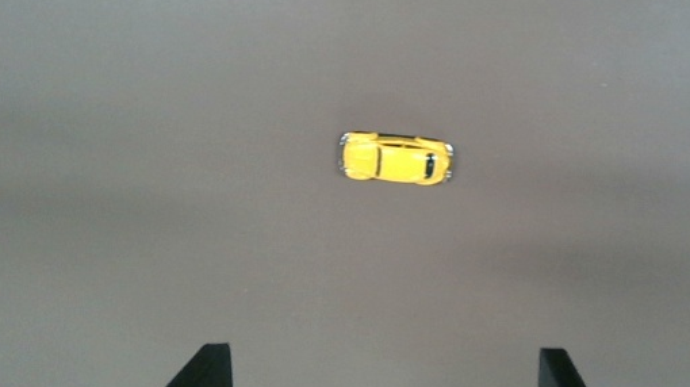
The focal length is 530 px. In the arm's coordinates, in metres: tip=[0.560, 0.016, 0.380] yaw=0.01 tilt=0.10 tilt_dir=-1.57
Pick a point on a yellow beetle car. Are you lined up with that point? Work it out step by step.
Yellow beetle car: at (371, 156)
Spot straight below the gripper: (409, 154)
Error right in the image ≈ -0.036 m
Error up in the image ≈ -0.003 m
Image right, in the arm's axes = (cos(yaw), sin(yaw)) = (cos(0.01), sin(0.01)) = (1.000, 0.010)
Image up, in the arm's axes = (-sin(yaw), cos(yaw)) = (-0.010, 1.000)
Move = error right × image right + error up × image up = -0.036 × (1.000, 0.010) + (-0.003) × (-0.010, 1.000) = (-0.036, -0.003) m
Goal = tip + move = (0.560, 0.016) + (-0.036, -0.003) = (0.524, 0.013) m
Length of the move = √((-0.036)² + (-0.003)²) = 0.036 m
Lined up (within 0.02 m)? 0.036 ≥ 0.02, so no
